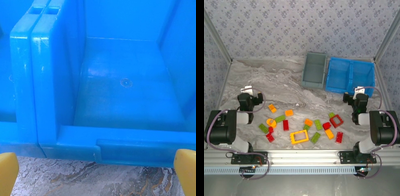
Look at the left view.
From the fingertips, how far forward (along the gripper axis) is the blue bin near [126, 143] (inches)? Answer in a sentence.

The approach depth from the fingertips to the blue bin near [126, 143] is about 0.6 in.

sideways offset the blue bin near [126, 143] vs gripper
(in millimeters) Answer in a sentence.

The side-to-side move that centers the gripper on the blue bin near [126, 143] is 21 mm to the right.

